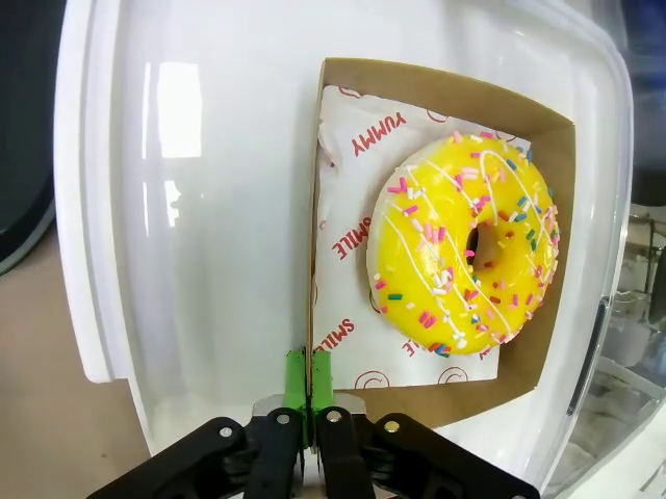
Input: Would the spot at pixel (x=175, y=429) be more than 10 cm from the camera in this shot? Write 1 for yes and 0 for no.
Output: 1
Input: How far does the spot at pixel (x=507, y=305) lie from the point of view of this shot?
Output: Its depth is about 13.4 cm.
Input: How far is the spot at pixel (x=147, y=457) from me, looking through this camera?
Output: I'd say 14.9 cm.
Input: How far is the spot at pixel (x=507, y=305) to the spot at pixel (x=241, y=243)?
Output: I'd say 10.3 cm.
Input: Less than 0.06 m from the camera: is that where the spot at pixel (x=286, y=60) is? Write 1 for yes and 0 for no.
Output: 0
